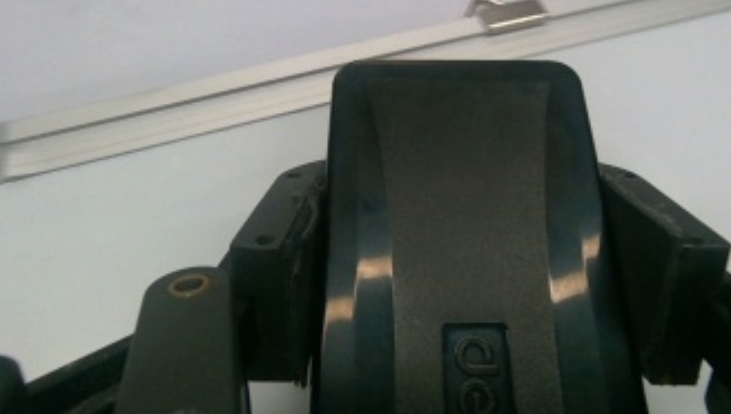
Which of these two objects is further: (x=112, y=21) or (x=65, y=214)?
(x=112, y=21)

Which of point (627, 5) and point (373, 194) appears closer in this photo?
point (373, 194)

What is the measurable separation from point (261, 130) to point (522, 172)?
7.1 centimetres

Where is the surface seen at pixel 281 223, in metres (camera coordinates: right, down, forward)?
(-0.012, 0.002, 0.074)

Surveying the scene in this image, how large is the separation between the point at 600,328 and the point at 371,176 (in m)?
0.043

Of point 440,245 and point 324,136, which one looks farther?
point 324,136

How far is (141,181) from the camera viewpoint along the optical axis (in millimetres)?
123

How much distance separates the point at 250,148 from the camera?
0.409 ft

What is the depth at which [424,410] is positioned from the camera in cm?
6.5

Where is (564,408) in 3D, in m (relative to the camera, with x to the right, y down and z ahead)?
(0.027, 0.027, 0.064)

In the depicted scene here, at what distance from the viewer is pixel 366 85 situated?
92 mm

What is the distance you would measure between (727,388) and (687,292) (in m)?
0.013

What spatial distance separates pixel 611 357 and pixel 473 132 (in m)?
0.043

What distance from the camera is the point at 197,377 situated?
0.053m

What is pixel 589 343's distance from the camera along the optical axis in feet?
0.225

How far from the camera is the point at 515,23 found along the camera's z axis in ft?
0.433

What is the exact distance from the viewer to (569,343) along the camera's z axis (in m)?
0.068

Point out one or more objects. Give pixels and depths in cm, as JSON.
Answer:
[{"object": "black eraser", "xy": [466, 259], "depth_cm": 7.4}]
